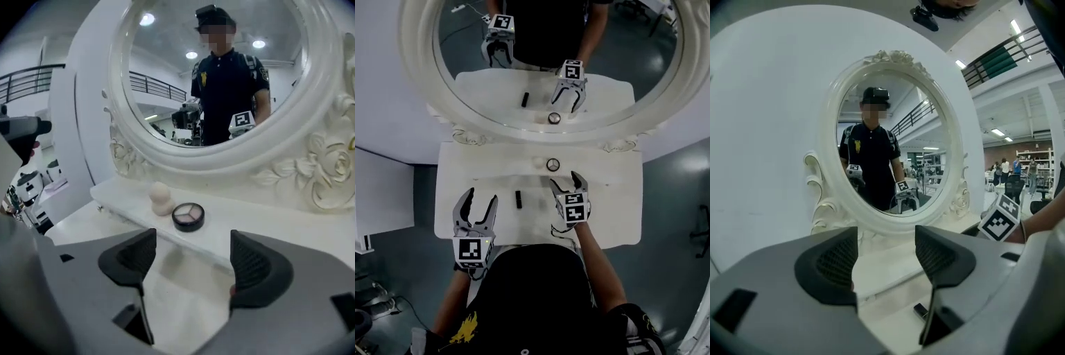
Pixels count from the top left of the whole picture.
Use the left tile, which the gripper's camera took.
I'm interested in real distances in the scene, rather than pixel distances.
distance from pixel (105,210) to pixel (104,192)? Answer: 6.1 centimetres
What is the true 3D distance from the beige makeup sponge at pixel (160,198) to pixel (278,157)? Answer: 19.5 centimetres
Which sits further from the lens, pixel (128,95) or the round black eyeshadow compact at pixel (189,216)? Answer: pixel (128,95)
